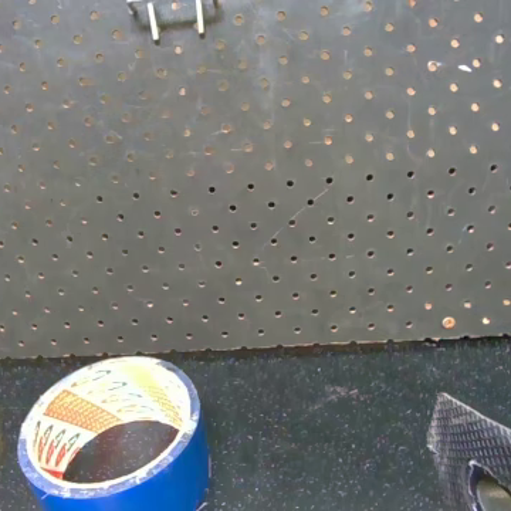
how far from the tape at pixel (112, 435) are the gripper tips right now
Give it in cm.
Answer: 21.2
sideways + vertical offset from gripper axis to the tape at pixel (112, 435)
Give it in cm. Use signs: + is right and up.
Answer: [-6.6, -15.7]
